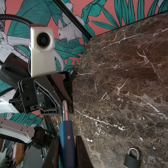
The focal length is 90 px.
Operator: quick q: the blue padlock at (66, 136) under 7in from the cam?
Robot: Yes
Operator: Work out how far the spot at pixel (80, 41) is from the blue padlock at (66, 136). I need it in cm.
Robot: 86.8cm
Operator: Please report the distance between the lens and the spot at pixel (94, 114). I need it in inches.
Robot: 17.1in
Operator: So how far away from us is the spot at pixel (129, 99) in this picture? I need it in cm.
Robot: 36.9cm
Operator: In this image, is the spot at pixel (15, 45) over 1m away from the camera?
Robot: No
